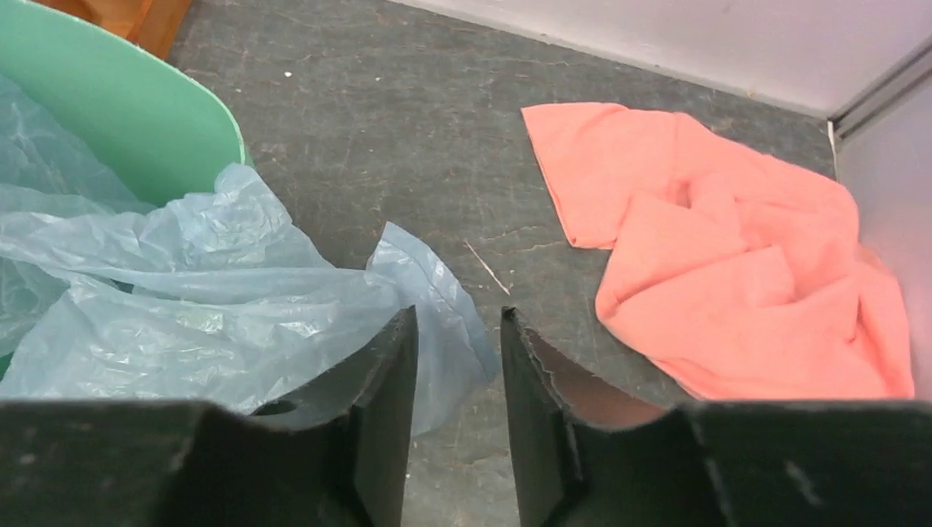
Input: Please report the distance between the lens and the bin at pixel (122, 120).
Output: 225 mm
Input: How big is the gap between the gripper tips and the bag at pixel (198, 318)?
Output: 80 mm
Input: Would you say the bin at pixel (122, 120) is left or right of the gripper?
Output: Left
